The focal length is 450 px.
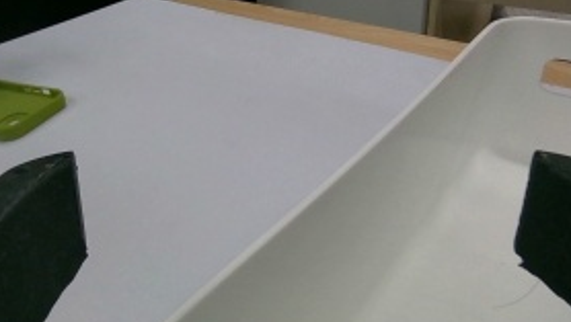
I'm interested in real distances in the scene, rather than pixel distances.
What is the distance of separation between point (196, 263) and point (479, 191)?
175 millimetres

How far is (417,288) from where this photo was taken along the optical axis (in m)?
0.228

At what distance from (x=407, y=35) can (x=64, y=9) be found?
37.71 inches

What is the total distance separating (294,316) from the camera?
0.167m

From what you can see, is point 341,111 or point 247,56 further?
point 247,56

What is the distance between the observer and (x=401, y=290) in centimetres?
22.8

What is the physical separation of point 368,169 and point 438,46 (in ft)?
1.264

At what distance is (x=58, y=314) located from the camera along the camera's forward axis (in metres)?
0.228

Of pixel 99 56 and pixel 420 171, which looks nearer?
pixel 420 171

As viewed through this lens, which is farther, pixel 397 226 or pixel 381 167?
pixel 397 226

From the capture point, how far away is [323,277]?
0.575 ft

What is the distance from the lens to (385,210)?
8.04 inches

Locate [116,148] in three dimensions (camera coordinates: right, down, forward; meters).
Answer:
(-0.136, -0.010, 0.350)

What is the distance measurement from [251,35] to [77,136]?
0.803ft

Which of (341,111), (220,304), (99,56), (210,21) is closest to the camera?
(220,304)

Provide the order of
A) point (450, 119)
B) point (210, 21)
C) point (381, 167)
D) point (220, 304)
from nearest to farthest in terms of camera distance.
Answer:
point (220, 304) < point (381, 167) < point (450, 119) < point (210, 21)

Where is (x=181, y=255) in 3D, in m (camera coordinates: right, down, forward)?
(-0.060, 0.054, 0.255)

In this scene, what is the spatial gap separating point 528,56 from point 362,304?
0.172 meters

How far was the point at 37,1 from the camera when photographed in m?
1.053

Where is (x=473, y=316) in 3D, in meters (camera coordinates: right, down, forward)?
(0.086, 0.071, 0.214)

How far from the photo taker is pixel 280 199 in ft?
0.946

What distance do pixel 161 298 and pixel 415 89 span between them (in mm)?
273

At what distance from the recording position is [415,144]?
20.8 centimetres
